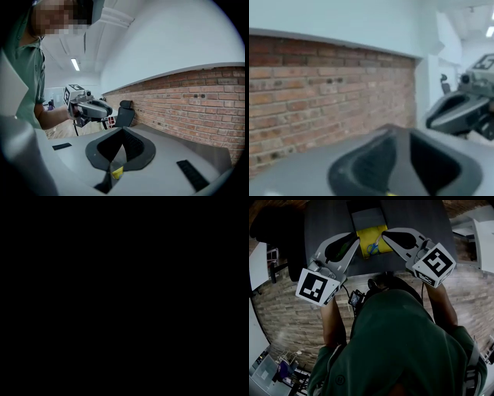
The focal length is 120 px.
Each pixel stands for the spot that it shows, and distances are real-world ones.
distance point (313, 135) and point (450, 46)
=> 127.2 in
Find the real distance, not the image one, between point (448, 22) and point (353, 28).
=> 122.4 in
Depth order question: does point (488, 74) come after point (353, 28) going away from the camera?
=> no
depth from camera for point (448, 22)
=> 88.2 in
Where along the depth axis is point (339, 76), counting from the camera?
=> 28.9 in
